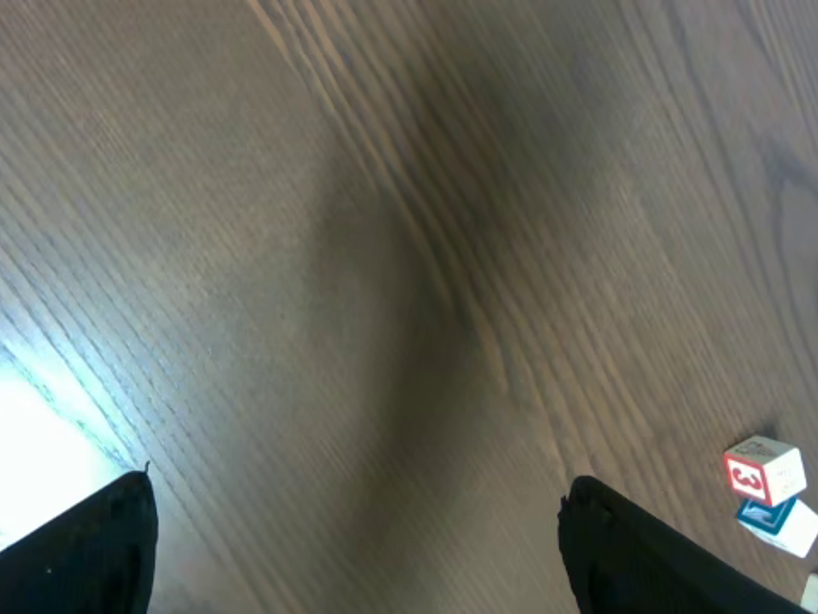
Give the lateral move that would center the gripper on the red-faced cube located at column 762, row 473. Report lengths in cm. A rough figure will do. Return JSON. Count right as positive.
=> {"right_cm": 26}
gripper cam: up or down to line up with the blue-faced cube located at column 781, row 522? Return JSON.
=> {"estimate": "down"}
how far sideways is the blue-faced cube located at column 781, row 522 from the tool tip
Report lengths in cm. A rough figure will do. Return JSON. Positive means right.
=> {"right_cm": 27}
